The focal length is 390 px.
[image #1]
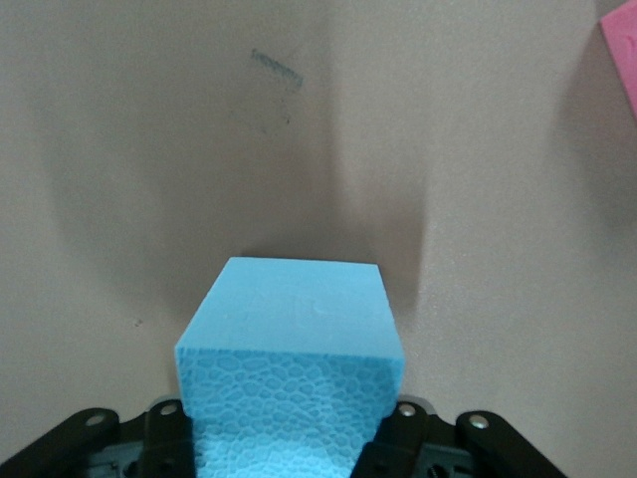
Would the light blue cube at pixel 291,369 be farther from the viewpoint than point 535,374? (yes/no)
No
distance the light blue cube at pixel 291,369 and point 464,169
~9 centimeters
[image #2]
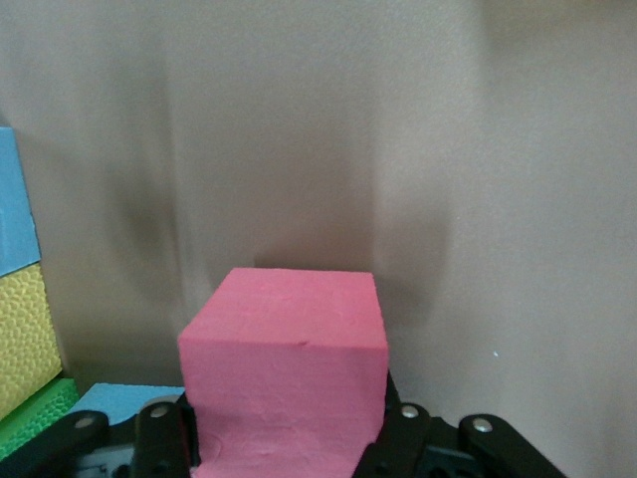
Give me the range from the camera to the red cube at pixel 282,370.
~11 centimeters
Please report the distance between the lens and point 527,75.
~14 centimeters
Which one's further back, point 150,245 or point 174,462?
Point 150,245
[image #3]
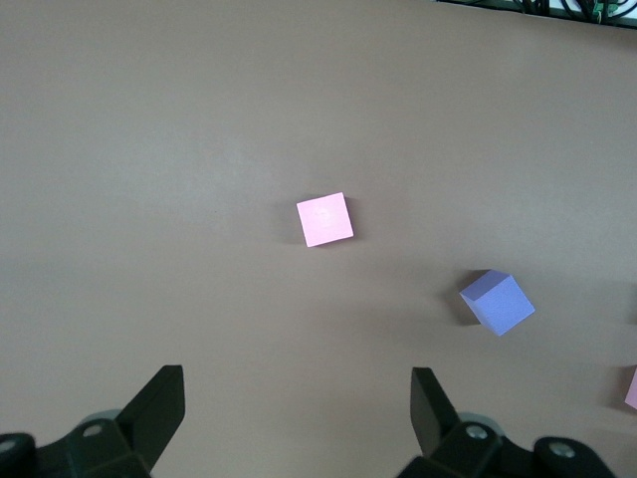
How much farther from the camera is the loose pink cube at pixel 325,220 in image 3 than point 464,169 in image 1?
37 centimeters
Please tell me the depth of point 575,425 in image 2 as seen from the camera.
~18 centimeters
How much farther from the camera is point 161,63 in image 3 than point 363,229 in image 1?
41 centimeters
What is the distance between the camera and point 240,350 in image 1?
~10 centimeters
